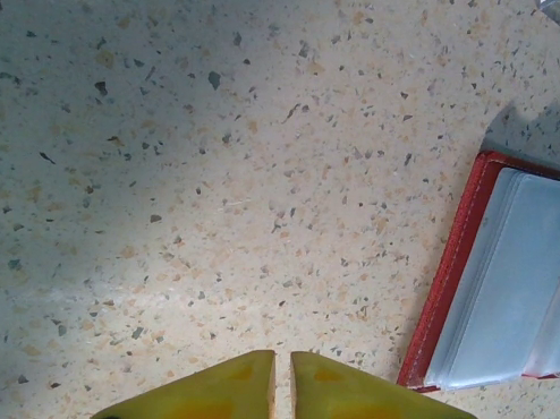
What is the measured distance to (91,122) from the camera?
105 millimetres

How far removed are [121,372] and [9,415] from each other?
0.099ft

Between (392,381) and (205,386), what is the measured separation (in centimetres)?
13.6

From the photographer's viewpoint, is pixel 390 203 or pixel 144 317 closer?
pixel 144 317

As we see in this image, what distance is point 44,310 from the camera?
0.372ft

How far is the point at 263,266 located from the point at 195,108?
0.053 m

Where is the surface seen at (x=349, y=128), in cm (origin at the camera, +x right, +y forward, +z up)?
(2.2, 13.8, 2.5)

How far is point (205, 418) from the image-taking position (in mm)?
71

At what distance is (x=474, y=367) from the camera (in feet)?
0.623

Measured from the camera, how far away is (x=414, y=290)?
17.4 centimetres

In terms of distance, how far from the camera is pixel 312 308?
0.154 metres

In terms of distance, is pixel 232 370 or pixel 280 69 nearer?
pixel 232 370

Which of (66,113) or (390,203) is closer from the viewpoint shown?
(66,113)

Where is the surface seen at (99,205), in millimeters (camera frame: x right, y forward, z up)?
(-46, 112, 1)

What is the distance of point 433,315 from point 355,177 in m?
0.069

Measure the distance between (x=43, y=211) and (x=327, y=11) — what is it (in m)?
0.091

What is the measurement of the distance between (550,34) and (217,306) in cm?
15.6

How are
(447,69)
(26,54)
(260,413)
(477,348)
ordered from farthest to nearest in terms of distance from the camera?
(477,348)
(447,69)
(26,54)
(260,413)

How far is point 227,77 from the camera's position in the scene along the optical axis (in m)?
0.116

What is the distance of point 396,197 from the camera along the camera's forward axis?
0.155m

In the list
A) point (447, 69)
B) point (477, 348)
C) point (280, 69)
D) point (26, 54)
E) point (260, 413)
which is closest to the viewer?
point (260, 413)

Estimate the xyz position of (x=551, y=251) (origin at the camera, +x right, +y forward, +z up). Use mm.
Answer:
(117, 189, -18)

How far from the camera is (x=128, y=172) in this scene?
112 mm
